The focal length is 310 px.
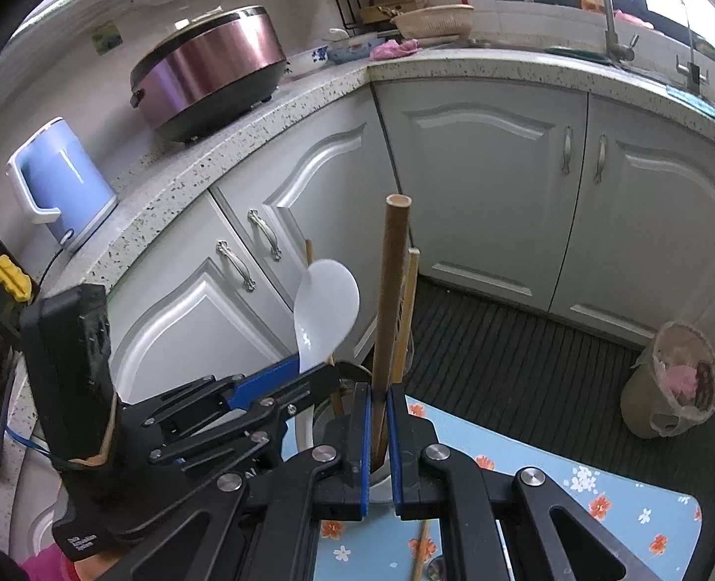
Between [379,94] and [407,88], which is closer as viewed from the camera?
[407,88]

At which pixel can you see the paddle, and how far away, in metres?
(323, 311), 0.180 metres

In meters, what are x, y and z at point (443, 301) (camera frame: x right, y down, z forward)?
(0.294, 0.035, 1.013)

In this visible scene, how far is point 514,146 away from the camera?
51.4cm

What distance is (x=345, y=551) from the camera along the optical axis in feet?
0.758

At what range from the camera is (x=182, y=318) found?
0.395 meters

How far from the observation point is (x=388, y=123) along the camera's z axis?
647 mm

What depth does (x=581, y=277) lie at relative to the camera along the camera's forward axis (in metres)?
0.638

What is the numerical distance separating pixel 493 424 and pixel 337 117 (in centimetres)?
83.1

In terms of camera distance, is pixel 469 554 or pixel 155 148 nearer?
pixel 469 554

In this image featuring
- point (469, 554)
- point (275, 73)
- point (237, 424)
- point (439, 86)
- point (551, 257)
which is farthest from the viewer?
point (551, 257)

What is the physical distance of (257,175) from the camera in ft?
1.442

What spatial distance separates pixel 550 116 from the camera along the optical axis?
416 millimetres

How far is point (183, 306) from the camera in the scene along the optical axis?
39.4cm

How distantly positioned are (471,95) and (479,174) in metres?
0.194

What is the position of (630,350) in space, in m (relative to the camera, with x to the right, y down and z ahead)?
(0.876, 0.170, 0.673)

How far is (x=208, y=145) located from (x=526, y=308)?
0.946 m

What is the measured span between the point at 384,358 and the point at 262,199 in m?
0.432

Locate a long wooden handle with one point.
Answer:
(391, 286)

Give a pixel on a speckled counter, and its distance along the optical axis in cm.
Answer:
[290,108], 42.0 cm

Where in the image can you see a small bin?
(675,380)
